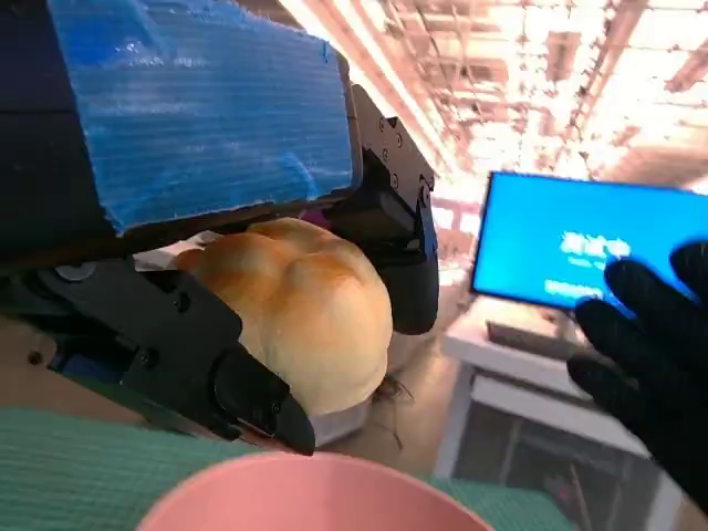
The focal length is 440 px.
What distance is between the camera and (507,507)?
45.5 centimetres

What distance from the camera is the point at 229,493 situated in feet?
0.768

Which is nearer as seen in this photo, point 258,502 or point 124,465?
point 258,502

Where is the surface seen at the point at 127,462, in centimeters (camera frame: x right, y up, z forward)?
(-20.2, -17.5, 38.7)

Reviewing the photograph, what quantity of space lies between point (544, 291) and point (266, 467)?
106.6cm

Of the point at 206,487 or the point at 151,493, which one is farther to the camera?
the point at 151,493

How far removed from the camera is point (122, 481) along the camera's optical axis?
1.181 ft

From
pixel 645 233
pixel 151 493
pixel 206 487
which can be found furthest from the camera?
pixel 645 233

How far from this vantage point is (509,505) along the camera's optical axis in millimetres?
461

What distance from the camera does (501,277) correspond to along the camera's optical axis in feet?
3.964

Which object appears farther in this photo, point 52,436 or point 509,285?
point 509,285

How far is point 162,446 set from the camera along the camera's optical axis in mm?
425

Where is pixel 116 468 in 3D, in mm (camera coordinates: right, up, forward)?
(-206, -175, 376)

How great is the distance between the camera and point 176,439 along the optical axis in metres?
0.444

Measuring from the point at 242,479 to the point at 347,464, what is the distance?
0.234 ft

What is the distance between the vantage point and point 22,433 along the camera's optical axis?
1.293 ft

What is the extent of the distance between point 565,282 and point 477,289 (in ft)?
0.752

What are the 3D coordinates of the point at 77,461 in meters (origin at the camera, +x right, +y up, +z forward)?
(-0.238, -0.168, 0.372)

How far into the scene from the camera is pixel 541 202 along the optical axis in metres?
1.182

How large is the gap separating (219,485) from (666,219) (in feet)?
3.951

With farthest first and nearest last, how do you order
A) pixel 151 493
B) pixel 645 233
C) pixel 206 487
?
1. pixel 645 233
2. pixel 151 493
3. pixel 206 487

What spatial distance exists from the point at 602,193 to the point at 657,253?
0.200 metres
